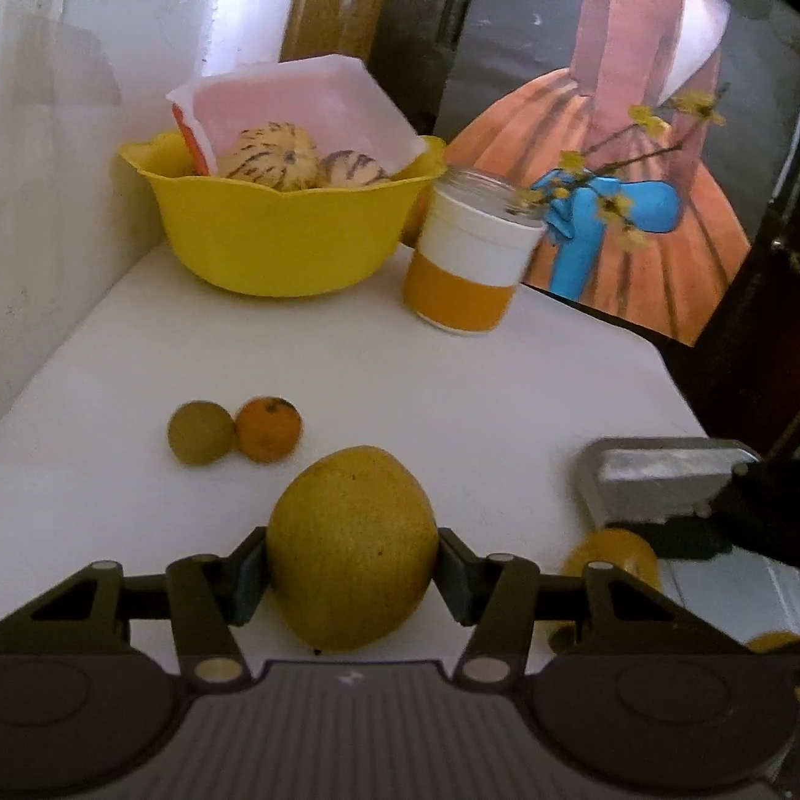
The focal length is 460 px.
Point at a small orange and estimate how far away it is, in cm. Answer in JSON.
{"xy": [268, 423], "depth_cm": 19.0}
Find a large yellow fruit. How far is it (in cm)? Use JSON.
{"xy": [353, 528], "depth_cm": 12.3}
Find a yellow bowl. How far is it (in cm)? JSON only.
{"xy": [244, 237], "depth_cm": 23.0}
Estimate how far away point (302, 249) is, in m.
0.243
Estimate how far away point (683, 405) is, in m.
0.333
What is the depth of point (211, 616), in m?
0.077
